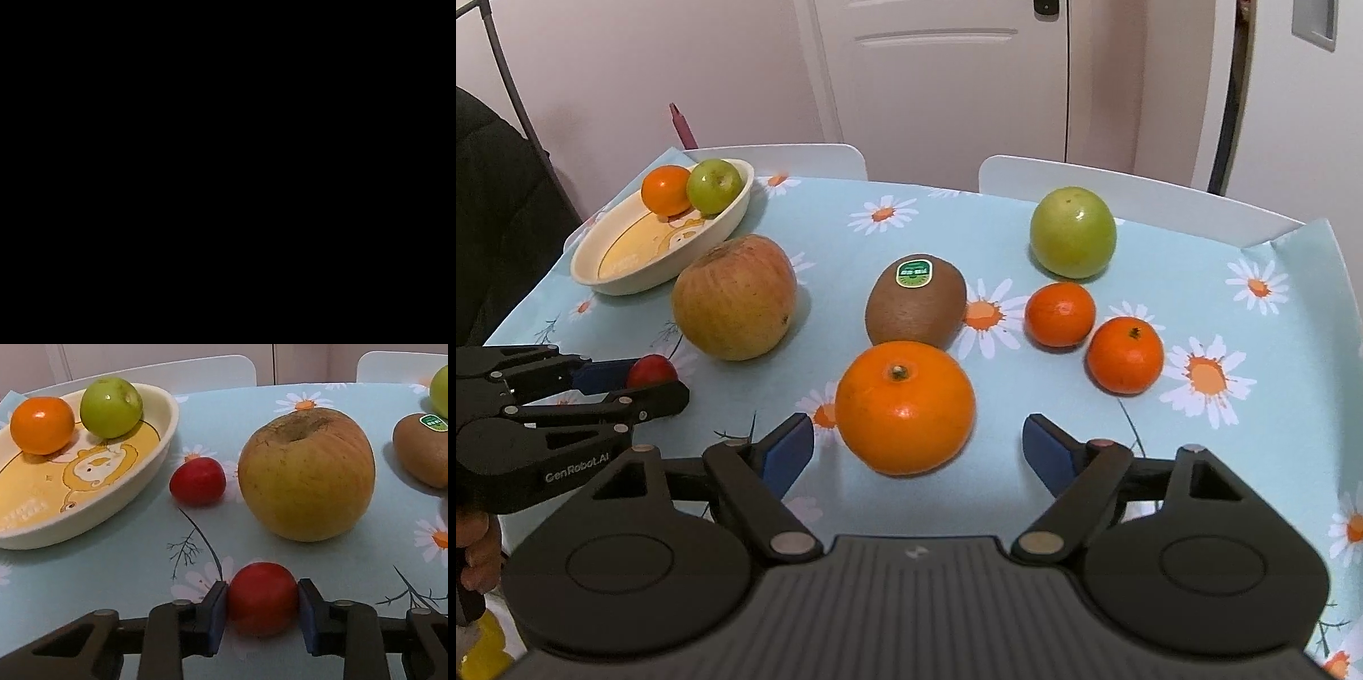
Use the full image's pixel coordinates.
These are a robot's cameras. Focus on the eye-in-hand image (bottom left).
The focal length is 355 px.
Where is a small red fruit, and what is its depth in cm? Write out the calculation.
Location: (262, 598)
Edge pixels: (263, 561), (263, 637)
Apparent span = 637 - 561 = 76 px
Real span ~ 3.2 cm
Depth = focal length * real span / apparent span = 355 * 3.2 / 76 = 14.9 cm
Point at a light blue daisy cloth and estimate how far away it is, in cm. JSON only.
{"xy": [78, 584], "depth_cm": 17.9}
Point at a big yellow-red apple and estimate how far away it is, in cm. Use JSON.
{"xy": [306, 475], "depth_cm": 15.5}
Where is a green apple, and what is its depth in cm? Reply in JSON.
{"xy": [110, 407], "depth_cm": 25.1}
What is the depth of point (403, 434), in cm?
22.3
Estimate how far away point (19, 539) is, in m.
0.17
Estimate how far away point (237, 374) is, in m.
0.33
